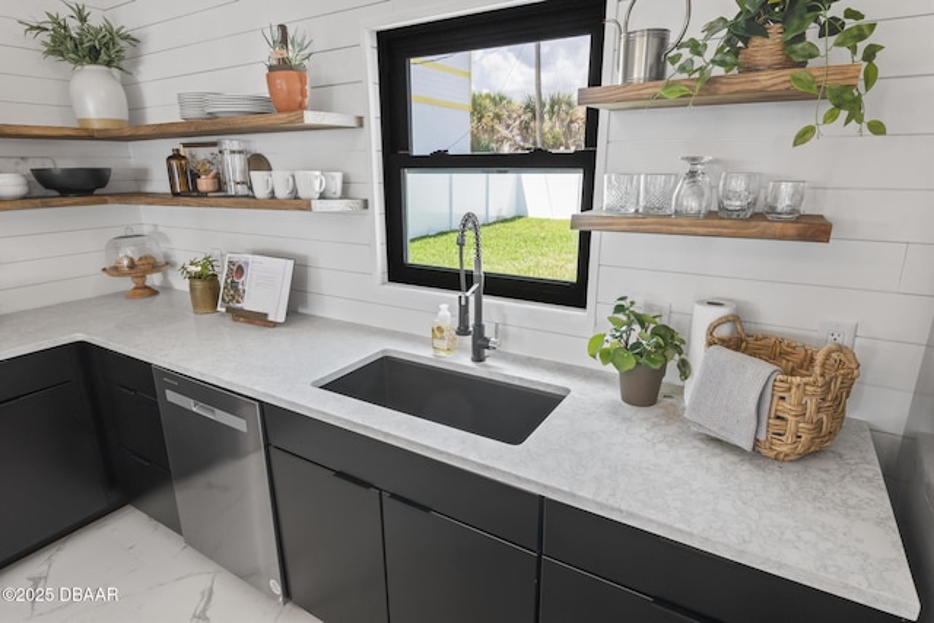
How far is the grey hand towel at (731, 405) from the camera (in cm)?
116.3
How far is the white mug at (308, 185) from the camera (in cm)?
194.5
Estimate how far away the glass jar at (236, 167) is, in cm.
220.1
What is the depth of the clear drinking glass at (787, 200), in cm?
121.4
